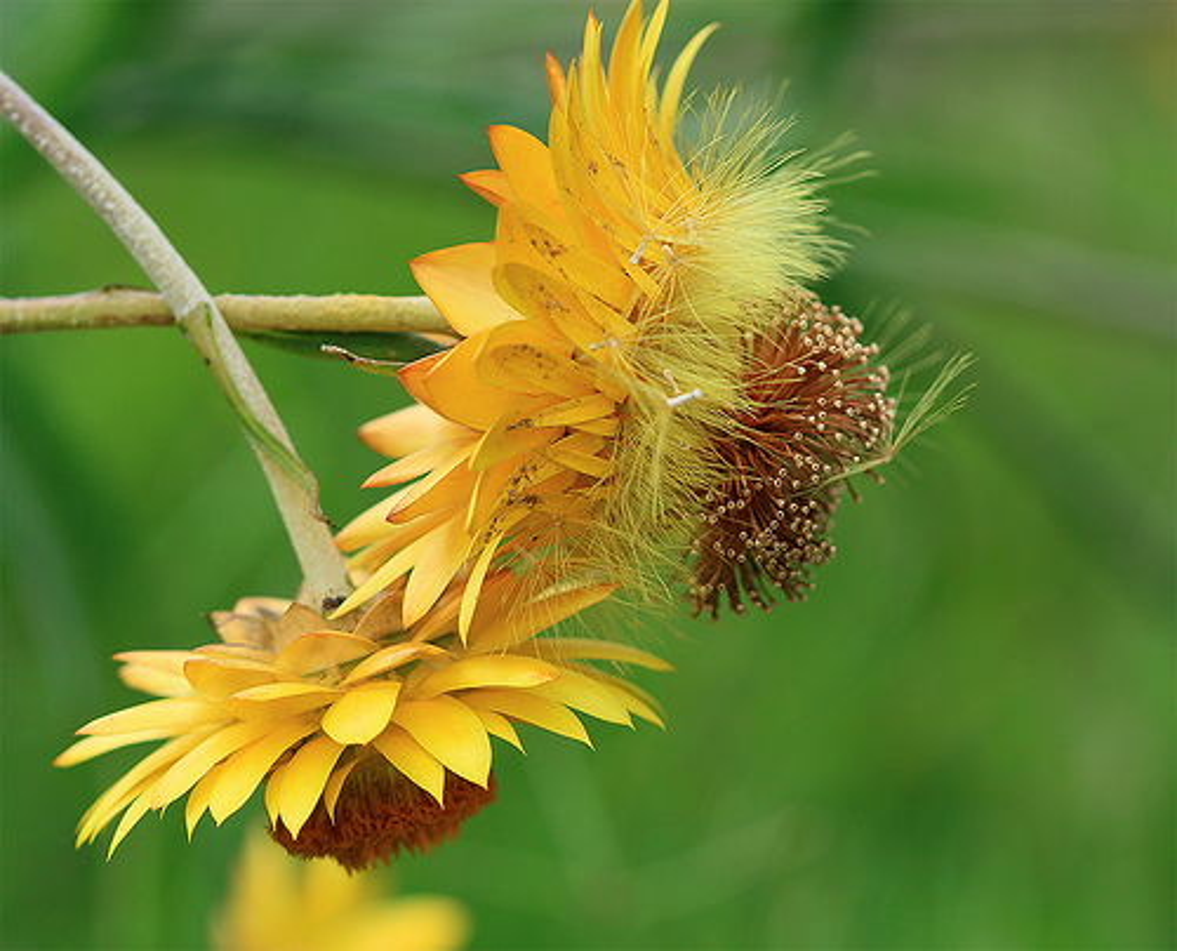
viewer distance to the dark brown flower disc seen at (789, 455): 10 cm.
depth reading for the yellow flower seen at (354, 716): 9 cm.
camera depth of the pointed yellow petal seen at (533, 617): 10 cm.
the dark brown flower disc seen at (789, 455) / the yellow flower seen at (354, 716) distance: 3 cm.
the point at (455, 493) camera range: 10 cm.
the point at (234, 761) camera distance: 10 cm.
the point at (705, 227) z-depth: 10 cm.
camera depth of the point at (382, 669): 10 cm.
